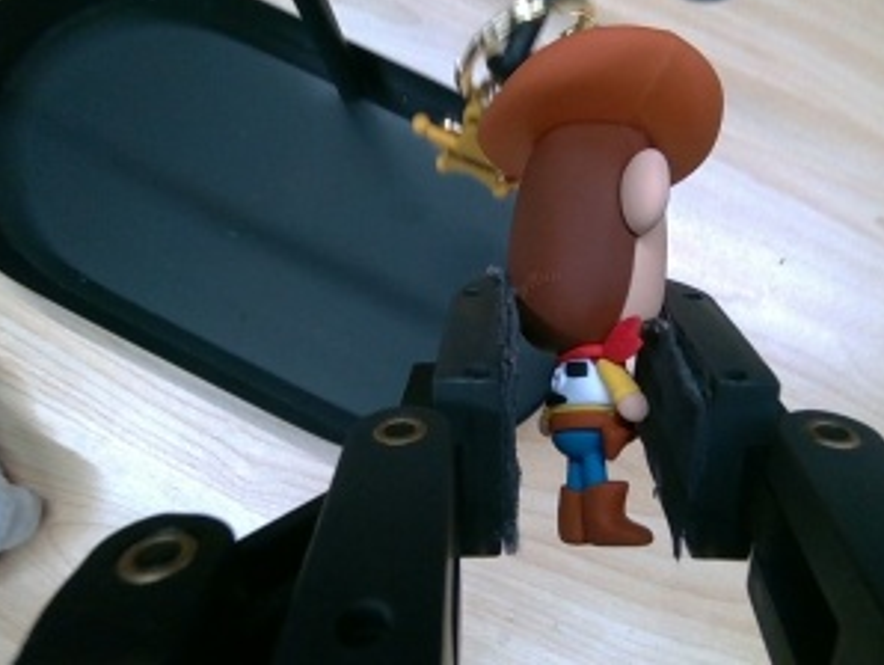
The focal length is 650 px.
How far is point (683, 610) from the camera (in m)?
0.280
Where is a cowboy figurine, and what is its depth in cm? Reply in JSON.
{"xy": [600, 123], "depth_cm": 9.8}
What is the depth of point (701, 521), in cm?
8.3
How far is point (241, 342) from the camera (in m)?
0.287
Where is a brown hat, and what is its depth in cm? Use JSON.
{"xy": [618, 75], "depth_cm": 9.3}
